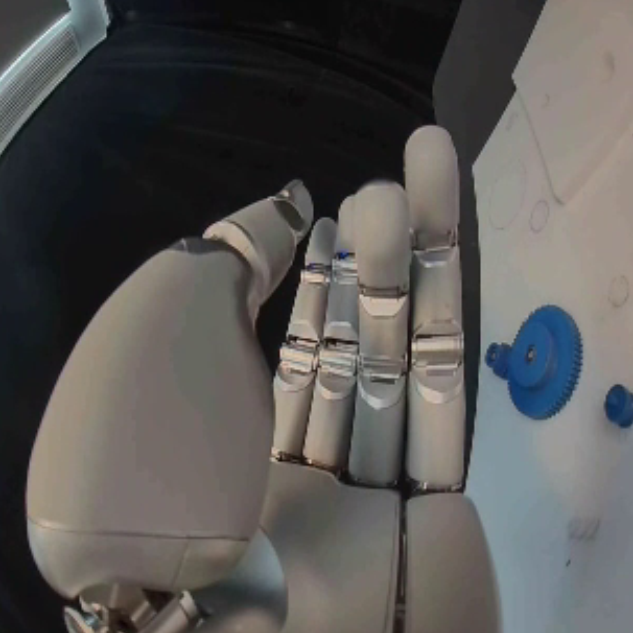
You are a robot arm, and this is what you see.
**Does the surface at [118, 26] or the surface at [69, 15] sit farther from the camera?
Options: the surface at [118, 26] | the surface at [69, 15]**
the surface at [118, 26]

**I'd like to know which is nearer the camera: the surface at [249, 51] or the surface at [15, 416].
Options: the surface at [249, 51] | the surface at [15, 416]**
the surface at [15, 416]

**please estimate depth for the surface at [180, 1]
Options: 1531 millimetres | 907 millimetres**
907 millimetres

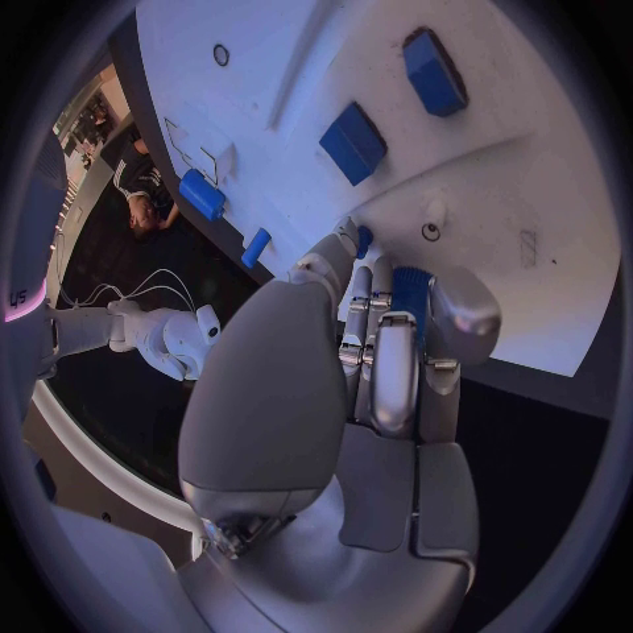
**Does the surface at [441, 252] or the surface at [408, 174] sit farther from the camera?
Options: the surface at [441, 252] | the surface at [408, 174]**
the surface at [441, 252]

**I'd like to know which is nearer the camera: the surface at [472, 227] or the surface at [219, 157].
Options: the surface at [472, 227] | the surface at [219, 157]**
the surface at [472, 227]

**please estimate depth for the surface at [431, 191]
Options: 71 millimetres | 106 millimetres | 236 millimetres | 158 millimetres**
71 millimetres

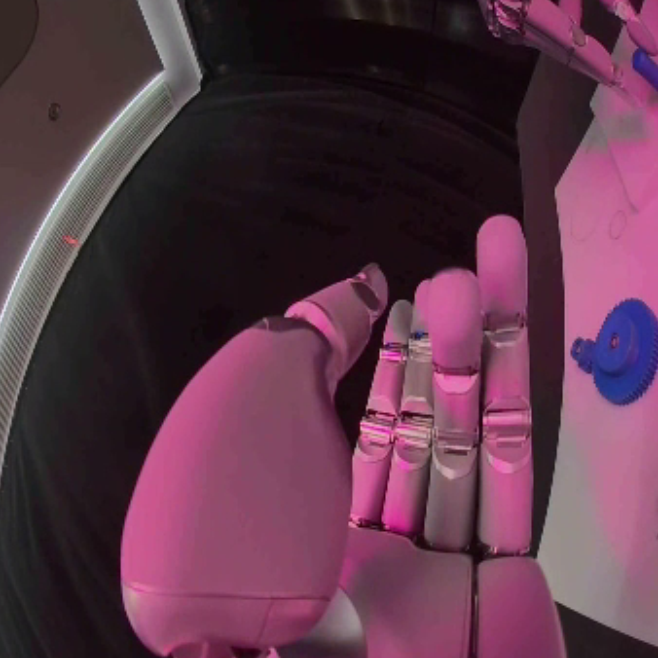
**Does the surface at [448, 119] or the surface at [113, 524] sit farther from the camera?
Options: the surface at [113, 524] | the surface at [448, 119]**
the surface at [448, 119]

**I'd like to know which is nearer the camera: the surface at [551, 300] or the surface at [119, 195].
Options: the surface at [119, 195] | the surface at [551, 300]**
the surface at [551, 300]

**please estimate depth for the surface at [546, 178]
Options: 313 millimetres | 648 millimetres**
313 millimetres

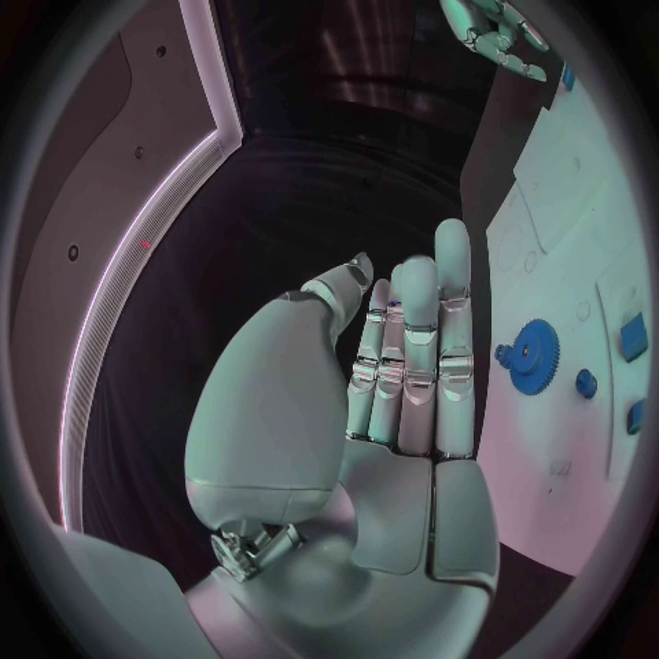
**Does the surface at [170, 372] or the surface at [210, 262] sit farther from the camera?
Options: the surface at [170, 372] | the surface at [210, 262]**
the surface at [210, 262]

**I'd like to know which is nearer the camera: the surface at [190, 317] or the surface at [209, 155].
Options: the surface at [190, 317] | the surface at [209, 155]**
the surface at [190, 317]

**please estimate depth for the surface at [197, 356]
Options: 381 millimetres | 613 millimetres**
613 millimetres

